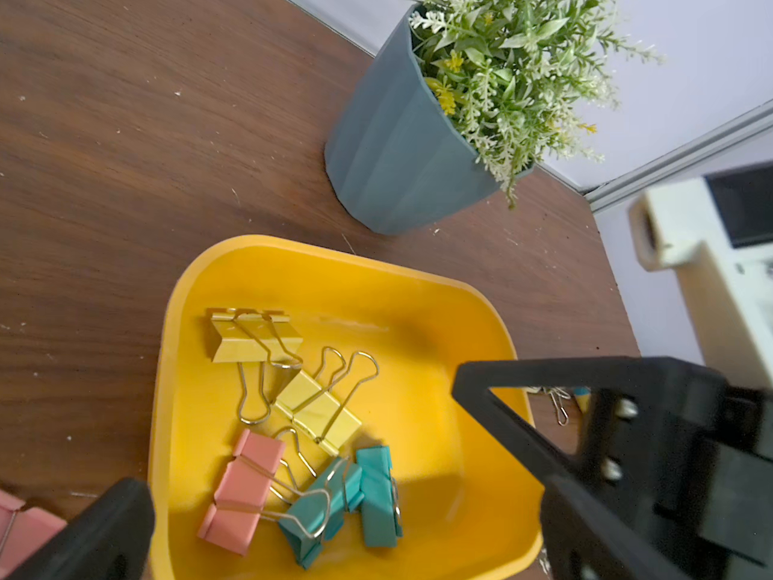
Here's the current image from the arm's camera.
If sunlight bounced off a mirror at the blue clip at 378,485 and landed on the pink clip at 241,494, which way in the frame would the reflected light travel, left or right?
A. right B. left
B. left

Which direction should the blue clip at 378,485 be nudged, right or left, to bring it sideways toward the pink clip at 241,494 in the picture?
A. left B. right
A. left

